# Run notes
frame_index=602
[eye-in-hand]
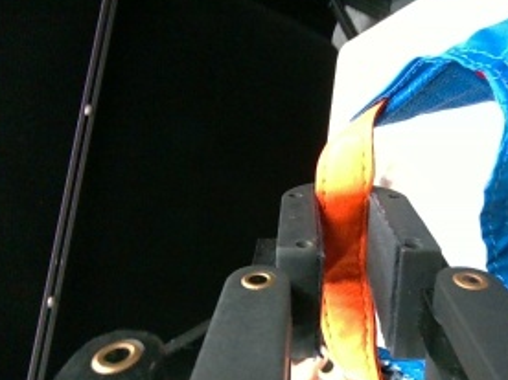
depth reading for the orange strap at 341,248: 0.4 ft
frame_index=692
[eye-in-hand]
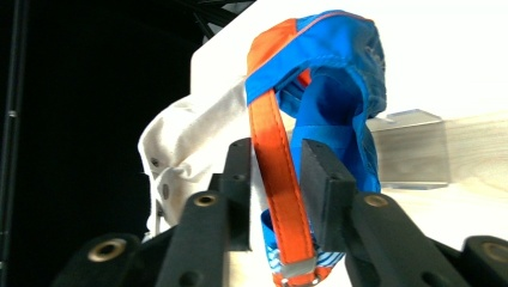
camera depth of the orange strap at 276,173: 0.3 ft
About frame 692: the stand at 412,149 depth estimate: 0.9 ft
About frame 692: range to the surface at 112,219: 3.9 ft
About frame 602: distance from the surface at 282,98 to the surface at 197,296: 2.6 ft
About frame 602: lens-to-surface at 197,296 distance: 4.5 ft
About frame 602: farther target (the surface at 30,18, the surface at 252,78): the surface at 252,78
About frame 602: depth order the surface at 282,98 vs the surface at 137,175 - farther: the surface at 282,98
